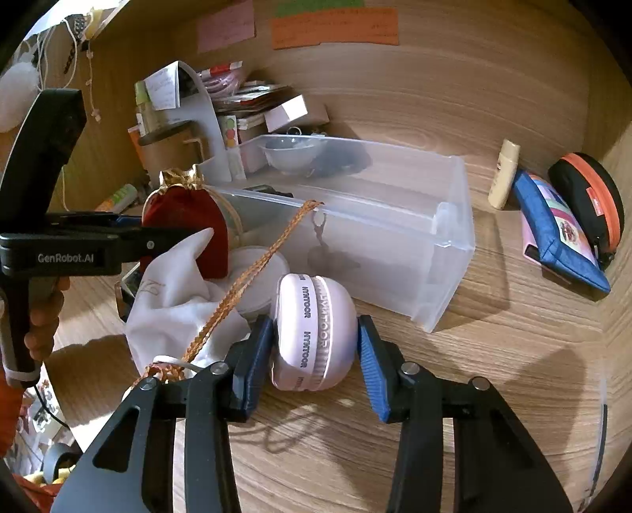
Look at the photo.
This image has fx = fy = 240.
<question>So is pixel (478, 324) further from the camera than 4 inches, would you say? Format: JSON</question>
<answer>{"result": true}</answer>
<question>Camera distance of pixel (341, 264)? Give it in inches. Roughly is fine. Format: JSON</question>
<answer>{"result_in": 6}</answer>
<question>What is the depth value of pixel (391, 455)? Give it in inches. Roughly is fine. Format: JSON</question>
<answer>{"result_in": 4}</answer>
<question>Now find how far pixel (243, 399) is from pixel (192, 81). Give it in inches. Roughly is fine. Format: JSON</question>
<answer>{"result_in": 15}</answer>
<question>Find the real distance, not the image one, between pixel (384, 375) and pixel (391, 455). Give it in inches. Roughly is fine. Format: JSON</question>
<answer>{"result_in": 3}</answer>
